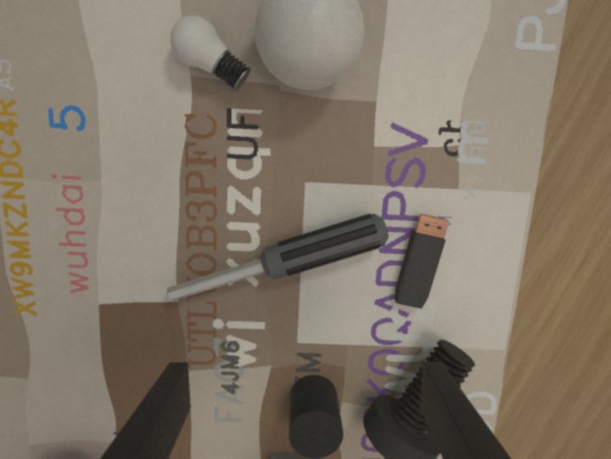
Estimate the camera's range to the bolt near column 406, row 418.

20.0 cm or so.

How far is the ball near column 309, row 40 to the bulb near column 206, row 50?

Roughly 4.8 cm in a straight line.

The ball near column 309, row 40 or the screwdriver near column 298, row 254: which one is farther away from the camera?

It's the screwdriver.

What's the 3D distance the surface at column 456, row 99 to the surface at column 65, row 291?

21.1 cm or so.

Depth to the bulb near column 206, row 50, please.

16.9 cm or so.

